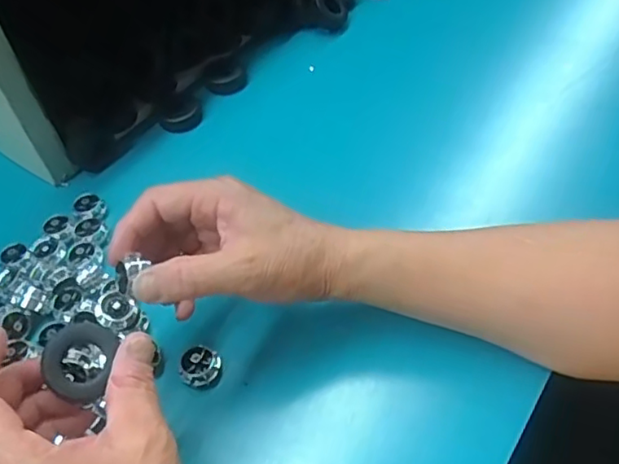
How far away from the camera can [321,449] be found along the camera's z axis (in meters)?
0.337

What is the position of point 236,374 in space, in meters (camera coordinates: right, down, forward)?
(-0.044, 0.085, 0.364)

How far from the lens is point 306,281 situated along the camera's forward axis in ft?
1.068

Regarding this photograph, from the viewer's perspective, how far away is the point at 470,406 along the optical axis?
351 millimetres

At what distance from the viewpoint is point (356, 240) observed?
0.340 meters

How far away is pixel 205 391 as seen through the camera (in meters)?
0.360

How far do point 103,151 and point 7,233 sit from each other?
116 mm

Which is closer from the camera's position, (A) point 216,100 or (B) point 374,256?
(B) point 374,256

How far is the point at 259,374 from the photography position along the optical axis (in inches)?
14.32

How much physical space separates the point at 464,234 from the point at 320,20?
339 mm

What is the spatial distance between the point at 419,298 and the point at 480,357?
55mm

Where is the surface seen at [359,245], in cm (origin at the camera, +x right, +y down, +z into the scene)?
(2.7, 0.7, 33.8)

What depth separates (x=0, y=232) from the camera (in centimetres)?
53.0

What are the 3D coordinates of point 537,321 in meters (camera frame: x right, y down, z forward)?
(0.122, 0.048, 0.331)

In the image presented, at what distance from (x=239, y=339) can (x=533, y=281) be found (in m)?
0.172

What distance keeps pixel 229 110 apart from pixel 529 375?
36.6 cm

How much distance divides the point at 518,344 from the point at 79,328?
0.766 ft

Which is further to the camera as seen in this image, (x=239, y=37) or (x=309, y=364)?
(x=239, y=37)

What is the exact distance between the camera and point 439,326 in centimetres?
36.3

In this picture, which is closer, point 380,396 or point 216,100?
point 380,396

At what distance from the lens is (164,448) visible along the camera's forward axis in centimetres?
26.0
